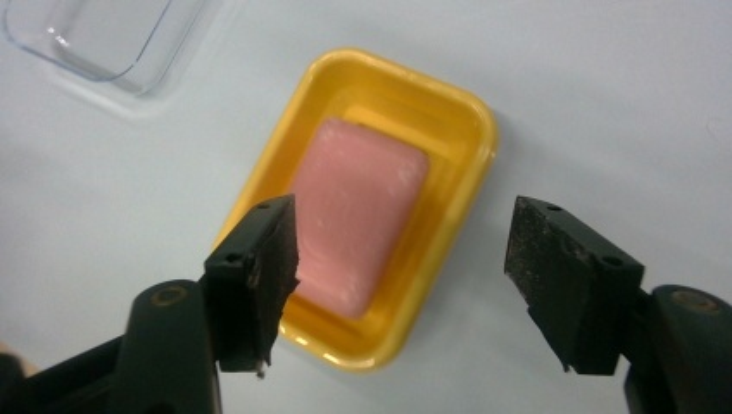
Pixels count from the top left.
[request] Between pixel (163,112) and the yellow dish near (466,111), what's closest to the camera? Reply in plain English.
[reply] Of pixel (163,112) and the yellow dish near (466,111), the one in front from the camera's view is the yellow dish near (466,111).
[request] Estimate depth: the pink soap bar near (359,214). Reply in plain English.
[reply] The pink soap bar near (359,214) has a depth from the camera of 15.5 centimeters.
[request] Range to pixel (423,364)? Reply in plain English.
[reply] The distance from the camera to pixel (423,364) is 18.2 centimeters.
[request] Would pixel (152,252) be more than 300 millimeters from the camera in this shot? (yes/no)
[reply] no
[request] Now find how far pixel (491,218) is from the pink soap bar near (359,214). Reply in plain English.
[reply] As the crow flies, the pink soap bar near (359,214) to pixel (491,218) is 7.3 centimeters.
